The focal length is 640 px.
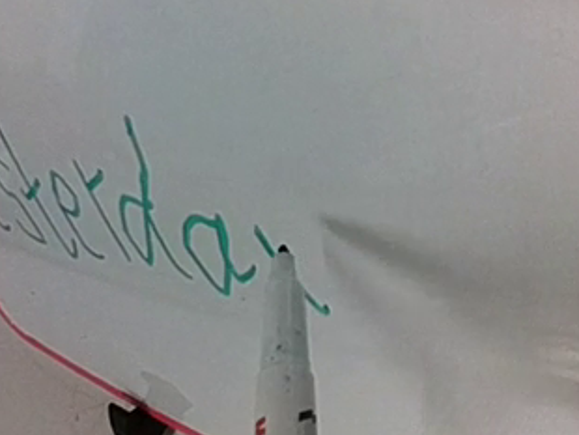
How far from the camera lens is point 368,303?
5.87 inches

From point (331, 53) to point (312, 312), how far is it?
75 millimetres

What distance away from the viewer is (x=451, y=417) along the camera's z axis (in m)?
0.16

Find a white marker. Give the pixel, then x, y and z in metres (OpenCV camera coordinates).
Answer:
(284,374), at (-0.001, 0.026, 0.105)

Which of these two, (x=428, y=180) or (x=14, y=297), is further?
(x=14, y=297)

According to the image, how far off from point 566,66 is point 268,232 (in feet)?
0.28

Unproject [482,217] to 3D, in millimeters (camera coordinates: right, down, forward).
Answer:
(35, 0, 114)

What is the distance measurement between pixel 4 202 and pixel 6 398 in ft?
0.57

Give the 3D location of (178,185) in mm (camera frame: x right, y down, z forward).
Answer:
(-29, -8, 166)

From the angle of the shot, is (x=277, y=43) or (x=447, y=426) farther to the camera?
(x=447, y=426)

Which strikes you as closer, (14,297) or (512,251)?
(512,251)

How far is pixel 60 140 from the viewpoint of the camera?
0.19 meters

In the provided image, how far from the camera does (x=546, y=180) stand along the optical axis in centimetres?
10.2

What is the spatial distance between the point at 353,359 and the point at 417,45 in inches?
3.63

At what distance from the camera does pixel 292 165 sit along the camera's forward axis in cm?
13.6

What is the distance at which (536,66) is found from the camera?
9.1 cm

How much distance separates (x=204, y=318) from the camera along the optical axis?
7.92 inches

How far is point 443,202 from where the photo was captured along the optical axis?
11.8 cm
